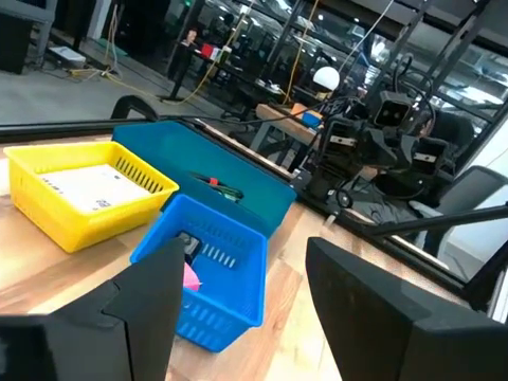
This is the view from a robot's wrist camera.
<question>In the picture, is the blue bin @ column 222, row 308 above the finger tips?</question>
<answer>No.</answer>
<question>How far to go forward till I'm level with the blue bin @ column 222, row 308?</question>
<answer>In the gripper's forward direction, the gap from the tips to the blue bin @ column 222, row 308 measures 119mm.</answer>
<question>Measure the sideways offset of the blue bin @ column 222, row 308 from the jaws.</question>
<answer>With respect to the gripper tips, the lateral displacement of the blue bin @ column 222, row 308 is 6mm to the left.</answer>
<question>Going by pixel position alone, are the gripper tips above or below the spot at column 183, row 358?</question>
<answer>The gripper tips appear above the spot at column 183, row 358 in the photo.</answer>
